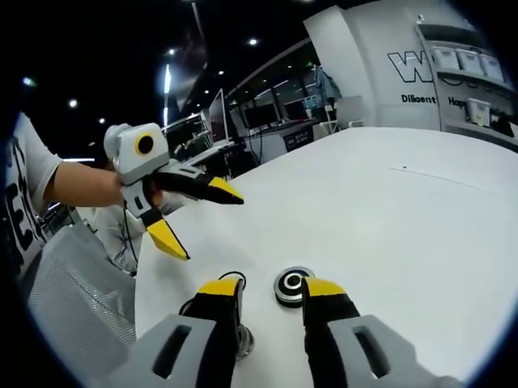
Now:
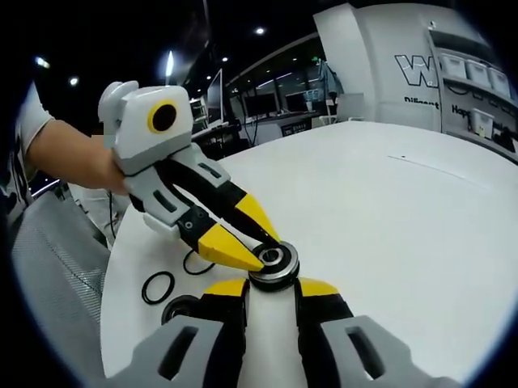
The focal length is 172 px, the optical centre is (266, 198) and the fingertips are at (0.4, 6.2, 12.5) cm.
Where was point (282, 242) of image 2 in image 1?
[300, 268]
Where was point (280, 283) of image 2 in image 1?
[297, 303]
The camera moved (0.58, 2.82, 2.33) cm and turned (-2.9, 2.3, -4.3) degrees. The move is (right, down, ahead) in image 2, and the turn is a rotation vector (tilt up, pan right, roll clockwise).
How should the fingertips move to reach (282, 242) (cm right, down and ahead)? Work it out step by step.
Same point in image 1: (300, 268)
Lens distortion: too large to triangulate
Depth by eye ≈ 13.9 cm
Right of the camera = (x − centre x) × depth / focal length = (282 − 266) × 13.9 / 172 = 1.3 cm
Down from the camera = (y − centre y) × depth / focal length = (242 − 198) × 13.9 / 172 = 3.6 cm
Offset = (right, down, depth) − fingertips = (1.3, 3.6, 13.9) − (0.4, 6.2, 12.5) = (0.9, -2.6, 1.4) cm
Between the fingers? no
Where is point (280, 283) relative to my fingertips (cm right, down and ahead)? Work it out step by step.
Same point in image 1: (297, 303)
Lens distortion: too large to triangulate
Depth by eye ≈ 11.4 cm
Right of the camera ≈ 1.0 cm
Down from the camera ≈ 6.1 cm
Offset = (right, down, depth) − fingertips = (1.0, 6.1, 11.4) − (0.4, 6.2, 12.5) = (0.6, -0.1, -1.1) cm
Between the fingers? yes
